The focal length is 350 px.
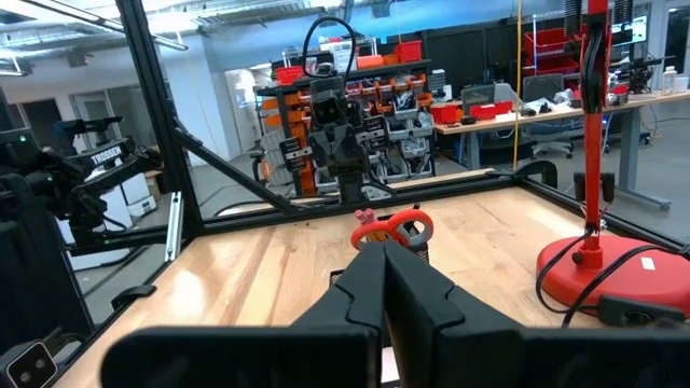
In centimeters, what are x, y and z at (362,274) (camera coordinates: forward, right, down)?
(7.9, 0.4, 1.8)

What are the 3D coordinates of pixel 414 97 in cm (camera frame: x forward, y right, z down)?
(223.7, 43.6, -63.7)

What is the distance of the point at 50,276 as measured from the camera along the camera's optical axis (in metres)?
1.738

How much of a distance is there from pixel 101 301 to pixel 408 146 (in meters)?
2.290

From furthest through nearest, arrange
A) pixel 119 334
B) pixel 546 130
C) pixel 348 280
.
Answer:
pixel 546 130 > pixel 119 334 > pixel 348 280

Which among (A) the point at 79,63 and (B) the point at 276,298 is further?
(A) the point at 79,63

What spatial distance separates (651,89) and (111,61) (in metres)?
5.470

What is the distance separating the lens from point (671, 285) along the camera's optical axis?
1.081ft

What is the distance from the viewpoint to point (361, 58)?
231.9 centimetres

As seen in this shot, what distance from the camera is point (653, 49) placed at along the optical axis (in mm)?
3827

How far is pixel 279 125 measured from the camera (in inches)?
102.84

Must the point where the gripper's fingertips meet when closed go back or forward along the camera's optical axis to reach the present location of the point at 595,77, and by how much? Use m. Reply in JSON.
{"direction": "forward", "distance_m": 0.105}

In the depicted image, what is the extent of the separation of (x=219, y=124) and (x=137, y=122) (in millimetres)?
991

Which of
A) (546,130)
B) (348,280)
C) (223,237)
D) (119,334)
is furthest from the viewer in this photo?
(546,130)

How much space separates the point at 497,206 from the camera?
659 millimetres

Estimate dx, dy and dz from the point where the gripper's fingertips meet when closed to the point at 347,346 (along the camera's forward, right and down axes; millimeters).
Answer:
(-75, -10, -4)

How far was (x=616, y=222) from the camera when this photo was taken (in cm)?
49.6

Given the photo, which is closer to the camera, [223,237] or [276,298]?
[276,298]

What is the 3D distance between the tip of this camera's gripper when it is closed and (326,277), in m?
0.411

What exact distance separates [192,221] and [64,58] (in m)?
4.898

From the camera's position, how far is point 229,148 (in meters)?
4.900

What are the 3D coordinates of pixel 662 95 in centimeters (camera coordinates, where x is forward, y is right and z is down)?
(229.8, 210.7, -67.5)

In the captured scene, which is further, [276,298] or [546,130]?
[546,130]

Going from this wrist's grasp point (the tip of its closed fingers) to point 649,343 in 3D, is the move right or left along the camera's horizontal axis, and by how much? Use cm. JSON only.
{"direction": "right", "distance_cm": 1.9}

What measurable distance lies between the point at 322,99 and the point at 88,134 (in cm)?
351.3

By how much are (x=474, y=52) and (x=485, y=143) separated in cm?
202.3

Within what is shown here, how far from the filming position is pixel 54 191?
2.228 feet
